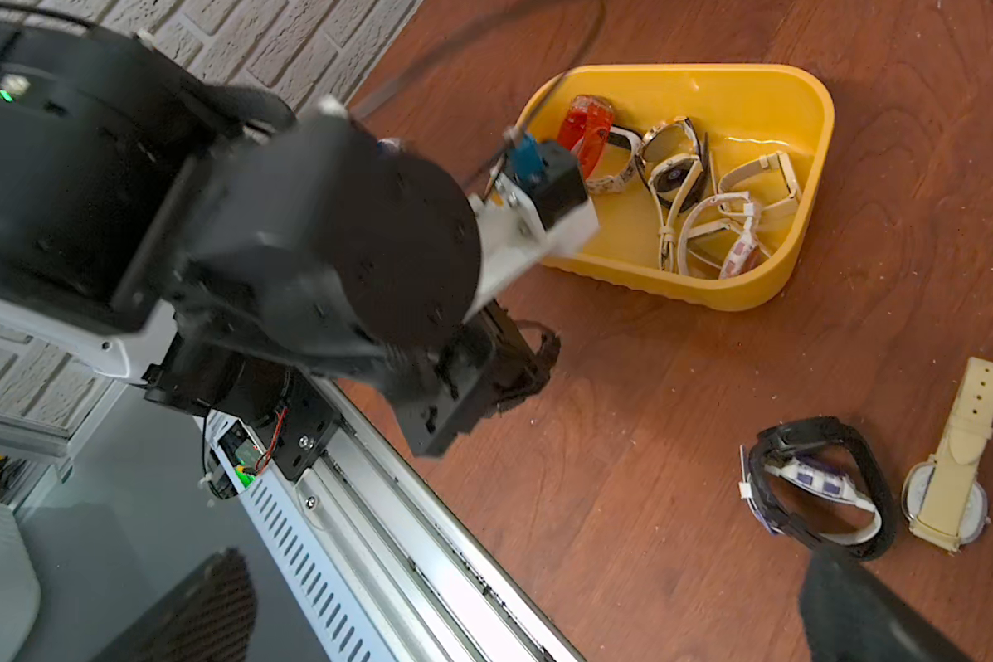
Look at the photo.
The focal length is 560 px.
Q1. From the camera's view, to sweep the cream watch at pixel (953, 457) away from the gripper, do you sweep to the right?
A1. yes

Q2. Would it be wrong to say the black watch at pixel (817, 491) is in the right half of the picture?
A2. no

Q3. Would you agree or disagree that, from the camera's view, the cream watch at pixel (953, 457) is not on the gripper's left?
A3. agree

